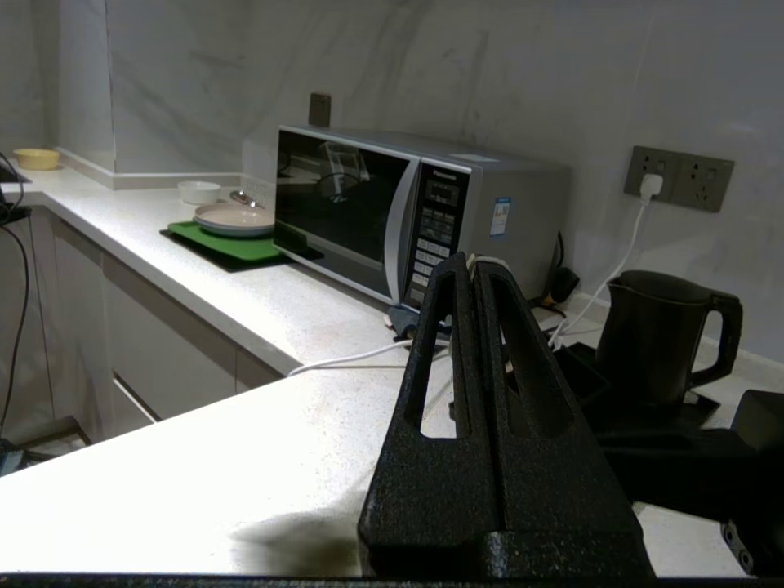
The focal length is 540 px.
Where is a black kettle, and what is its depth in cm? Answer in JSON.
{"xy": [661, 309], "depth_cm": 69.5}
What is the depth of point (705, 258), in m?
0.941
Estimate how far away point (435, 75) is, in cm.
121.3
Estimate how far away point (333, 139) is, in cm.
95.0
